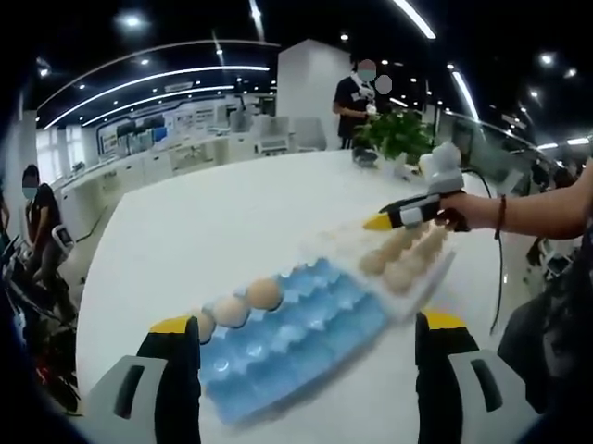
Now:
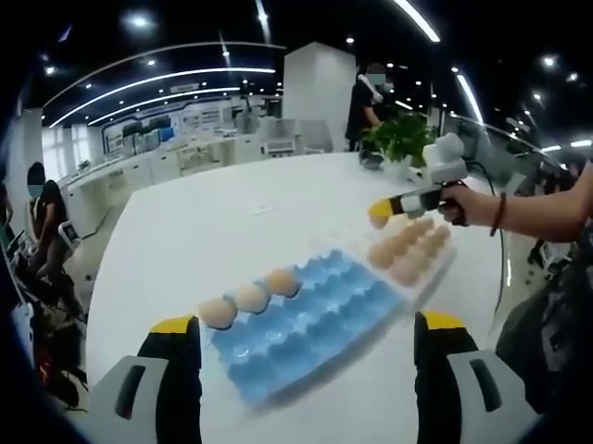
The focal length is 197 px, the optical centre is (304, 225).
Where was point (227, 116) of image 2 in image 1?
[221, 114]
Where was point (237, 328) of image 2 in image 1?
[215, 344]
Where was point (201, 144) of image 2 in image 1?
[195, 143]
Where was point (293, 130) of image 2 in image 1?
[286, 128]
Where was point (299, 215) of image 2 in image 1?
[288, 218]
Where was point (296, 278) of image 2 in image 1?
[279, 290]
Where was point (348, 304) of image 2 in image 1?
[334, 319]
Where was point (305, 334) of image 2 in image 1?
[286, 351]
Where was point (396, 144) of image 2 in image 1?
[390, 141]
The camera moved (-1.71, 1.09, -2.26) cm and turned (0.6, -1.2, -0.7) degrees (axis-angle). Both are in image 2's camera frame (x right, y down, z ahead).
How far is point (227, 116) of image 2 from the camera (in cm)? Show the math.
Same point in image 1: (221, 114)
Lens distortion: too large to triangulate
Depth by eye ≈ 494.3 cm
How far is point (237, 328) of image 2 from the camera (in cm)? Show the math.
Same point in image 1: (215, 344)
Lens distortion: too large to triangulate
Depth by eye ≈ 19.7 cm
